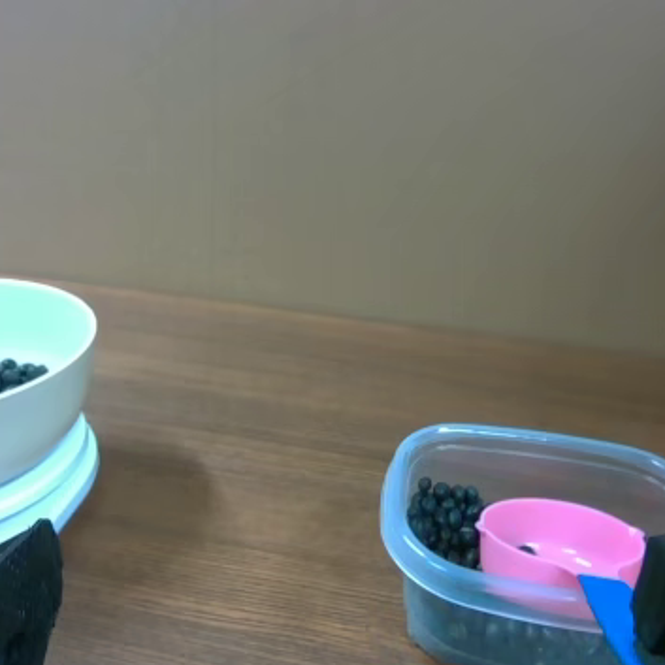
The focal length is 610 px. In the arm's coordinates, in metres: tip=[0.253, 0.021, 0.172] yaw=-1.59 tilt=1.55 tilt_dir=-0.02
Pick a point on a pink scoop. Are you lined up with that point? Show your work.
Pink scoop: at (577, 539)
Spot straight below the gripper: below the image
Gap right in the image ≈ 0.123 m
Gap up in the image ≈ 0.165 m
Image right, in the arm's axes = (cos(yaw), sin(yaw)) = (cos(-1.59), sin(-1.59)) = (-0.019, -1.000)
Image up, in the arm's axes = (-sin(yaw), cos(yaw)) = (1.000, -0.019)
Move = gap right * image right + gap up * image up = 0.123 * (-0.019, -1.000) + 0.165 * (1.000, -0.019) = (0.163, -0.126) m
New position = tip + move = (0.253, 0.021) + (0.163, -0.126) = (0.416, -0.105) m
Distance to move = sqrt(0.163^2 + (-0.126)^2) = 0.206 m
Lined up (within 0.02 m)? 0.206 >= 0.02, so no
